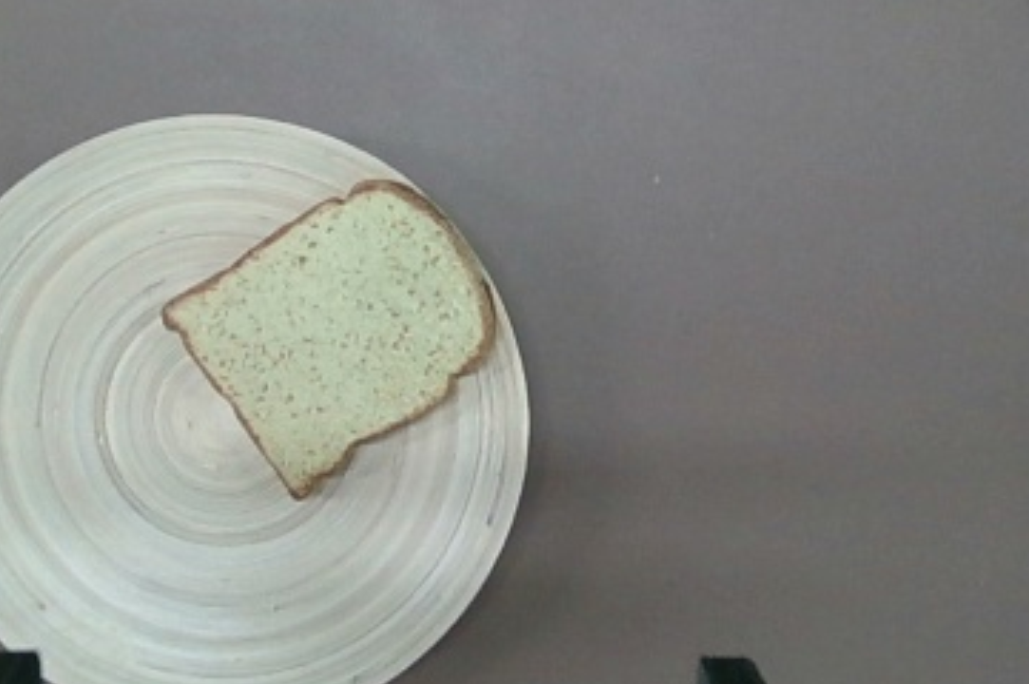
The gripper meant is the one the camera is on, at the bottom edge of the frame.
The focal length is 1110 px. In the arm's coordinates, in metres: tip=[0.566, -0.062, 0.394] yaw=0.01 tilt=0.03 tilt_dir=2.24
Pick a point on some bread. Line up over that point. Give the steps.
Bread: pixel (343, 326)
Spot straight below the gripper: (438, 346)
Offset right in the image ≈ -0.045 m
Offset up in the image ≈ 0.009 m
Image right, in the arm's axes = (cos(yaw), sin(yaw)) = (cos(0.01), sin(0.01)) = (1.000, 0.010)
Image up, in the arm's axes = (-sin(yaw), cos(yaw)) = (-0.010, 1.000)
Move = offset right × image right + offset up × image up = -0.045 × (1.000, 0.010) + 0.009 × (-0.010, 1.000) = (-0.045, 0.009) m
New position = tip + move = (0.566, -0.062) + (-0.045, 0.009) = (0.521, -0.053) m
Length of the move = √((-0.045)² + 0.009²) = 0.046 m
Already lined up (within 0.02 m)? 0.046 ≥ 0.02, so no
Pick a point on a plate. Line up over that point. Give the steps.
Plate: pixel (109, 520)
Spot straight below the gripper: (438, 346)
Offset right in the image ≈ -0.170 m
Offset up in the image ≈ -0.092 m
Image right, in the arm's axes = (cos(yaw), sin(yaw)) = (cos(0.01), sin(0.01)) = (1.000, 0.010)
Image up, in the arm's axes = (-sin(yaw), cos(yaw)) = (-0.010, 1.000)
Move = offset right × image right + offset up × image up = -0.170 × (1.000, 0.010) + (-0.092) × (-0.010, 1.000) = (-0.169, -0.094) m
New position = tip + move = (0.566, -0.062) + (-0.169, -0.094) = (0.397, -0.156) m
Length of the move = √((-0.169)² + (-0.094)²) = 0.193 m
Already lined up (within 0.02 m)? 0.193 ≥ 0.02, so no
